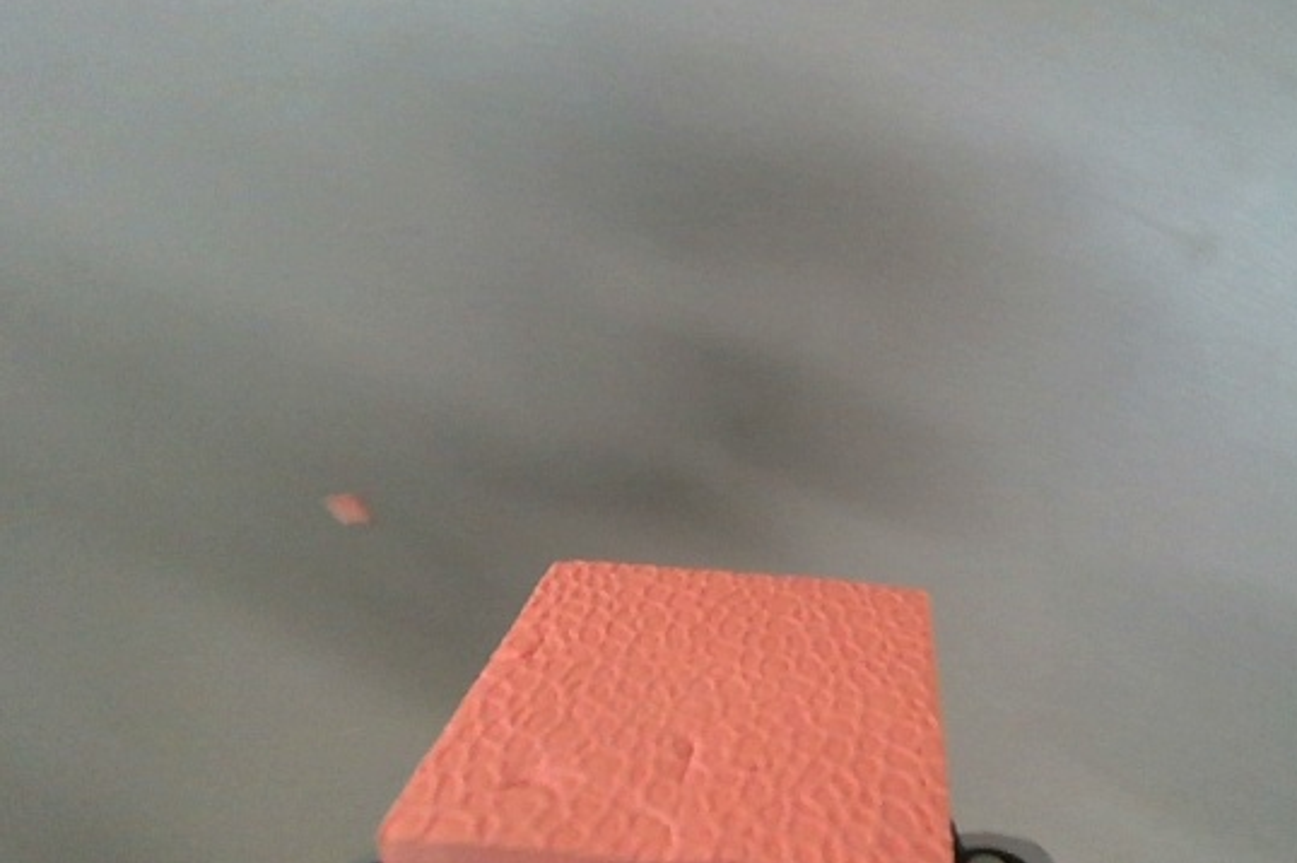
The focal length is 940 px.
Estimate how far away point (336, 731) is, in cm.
38.3
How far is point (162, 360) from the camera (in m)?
0.36
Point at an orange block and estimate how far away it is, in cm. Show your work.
Pixel: (678, 806)
Opposite edges: (408, 788), (946, 788)
Span in pixels = 946 − 408 = 538 px
Actual span ≈ 6.2 cm
Distance from the camera = focal length × actual span ÷ span in pixels = 940 × 6.2 ÷ 538 = 10.8 cm
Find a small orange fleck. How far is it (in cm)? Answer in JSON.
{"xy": [345, 509], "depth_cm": 35.4}
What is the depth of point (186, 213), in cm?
33.9
